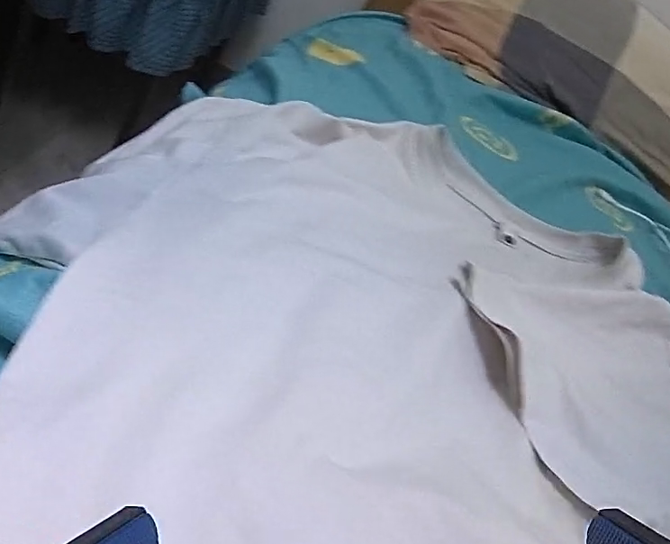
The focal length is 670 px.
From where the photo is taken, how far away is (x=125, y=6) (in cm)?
90.0

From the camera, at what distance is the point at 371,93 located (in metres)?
0.658

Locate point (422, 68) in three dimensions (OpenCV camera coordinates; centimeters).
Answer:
(10.0, -24.1, 76.4)

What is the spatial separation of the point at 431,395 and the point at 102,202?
20.1 centimetres

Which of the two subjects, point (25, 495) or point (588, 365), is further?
point (588, 365)

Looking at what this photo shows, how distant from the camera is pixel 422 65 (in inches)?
30.44

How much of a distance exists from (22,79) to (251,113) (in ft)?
2.877

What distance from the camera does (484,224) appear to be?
54.9 cm

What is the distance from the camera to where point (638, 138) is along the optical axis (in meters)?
0.927

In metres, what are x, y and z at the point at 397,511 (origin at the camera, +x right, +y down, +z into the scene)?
(0.025, 0.098, 0.263)

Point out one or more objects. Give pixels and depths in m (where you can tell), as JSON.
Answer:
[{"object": "blue-green sheet", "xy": [413, 87]}, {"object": "checked pillow", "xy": [602, 42], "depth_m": 0.933}, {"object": "dark table leg", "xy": [8, 24], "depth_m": 0.681}]

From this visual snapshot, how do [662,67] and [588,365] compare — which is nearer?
[588,365]

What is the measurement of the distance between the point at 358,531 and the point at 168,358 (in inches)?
3.97

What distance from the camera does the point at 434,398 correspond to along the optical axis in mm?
328

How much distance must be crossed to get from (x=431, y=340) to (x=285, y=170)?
0.465 ft

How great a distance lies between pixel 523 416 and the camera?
347 mm

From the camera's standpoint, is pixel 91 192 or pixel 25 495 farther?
pixel 91 192

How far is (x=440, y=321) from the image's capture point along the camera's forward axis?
376 mm
